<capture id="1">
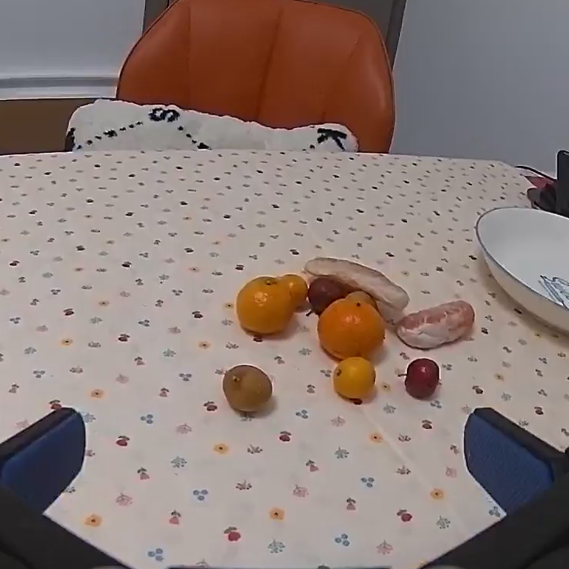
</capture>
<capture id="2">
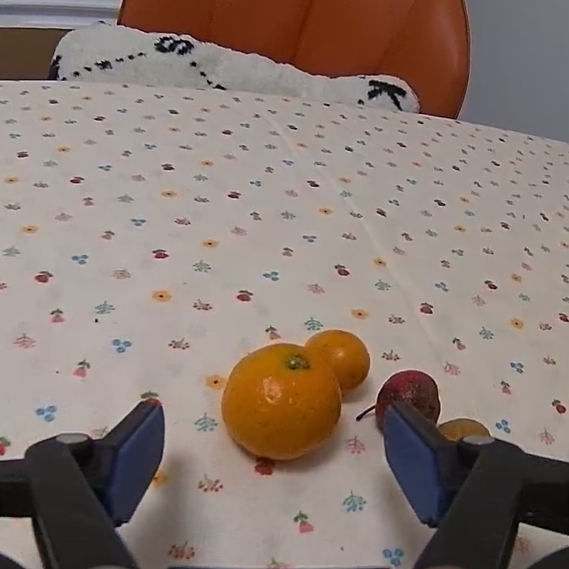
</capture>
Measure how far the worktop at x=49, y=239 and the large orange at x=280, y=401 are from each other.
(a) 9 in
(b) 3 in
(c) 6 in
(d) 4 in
c
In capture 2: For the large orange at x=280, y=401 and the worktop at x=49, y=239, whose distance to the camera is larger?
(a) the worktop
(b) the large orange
a
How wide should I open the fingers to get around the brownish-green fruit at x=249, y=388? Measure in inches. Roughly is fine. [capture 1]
1 in
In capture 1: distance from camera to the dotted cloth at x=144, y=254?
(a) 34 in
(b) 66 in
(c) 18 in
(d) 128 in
c
